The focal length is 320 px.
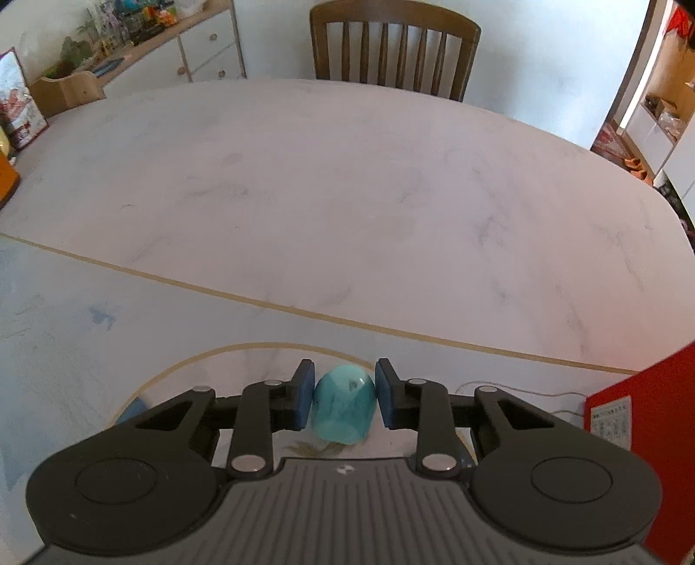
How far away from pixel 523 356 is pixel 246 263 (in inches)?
7.57

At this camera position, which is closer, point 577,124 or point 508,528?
point 508,528

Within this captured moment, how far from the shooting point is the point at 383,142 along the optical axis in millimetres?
278

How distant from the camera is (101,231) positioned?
0.773 ft

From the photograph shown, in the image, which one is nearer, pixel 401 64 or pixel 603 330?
pixel 603 330

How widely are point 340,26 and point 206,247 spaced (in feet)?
2.738

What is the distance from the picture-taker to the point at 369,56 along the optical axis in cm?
76.3

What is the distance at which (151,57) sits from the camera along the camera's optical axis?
0.502m

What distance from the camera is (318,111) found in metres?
0.308

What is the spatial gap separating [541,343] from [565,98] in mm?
1060

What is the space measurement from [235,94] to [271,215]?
233 millimetres

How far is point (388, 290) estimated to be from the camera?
0.668 ft

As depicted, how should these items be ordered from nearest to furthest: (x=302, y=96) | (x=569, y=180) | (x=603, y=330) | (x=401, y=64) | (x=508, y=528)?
1. (x=508, y=528)
2. (x=603, y=330)
3. (x=569, y=180)
4. (x=302, y=96)
5. (x=401, y=64)

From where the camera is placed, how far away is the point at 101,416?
0.520ft

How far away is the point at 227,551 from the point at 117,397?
0.192 meters

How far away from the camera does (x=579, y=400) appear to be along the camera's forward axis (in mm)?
164

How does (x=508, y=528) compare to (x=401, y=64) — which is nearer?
(x=508, y=528)

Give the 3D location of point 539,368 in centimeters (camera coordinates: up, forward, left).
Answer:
(-4.9, 17.6, -12.4)

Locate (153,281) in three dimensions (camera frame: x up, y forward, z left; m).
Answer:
(0.007, 0.208, 0.139)

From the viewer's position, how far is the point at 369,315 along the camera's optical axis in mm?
196

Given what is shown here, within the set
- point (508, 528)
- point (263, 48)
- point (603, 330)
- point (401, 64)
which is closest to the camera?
point (508, 528)

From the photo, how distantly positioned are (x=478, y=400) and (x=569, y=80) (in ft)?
3.762

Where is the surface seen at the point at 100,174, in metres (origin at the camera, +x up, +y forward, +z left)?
(0.135, 0.280, 0.284)
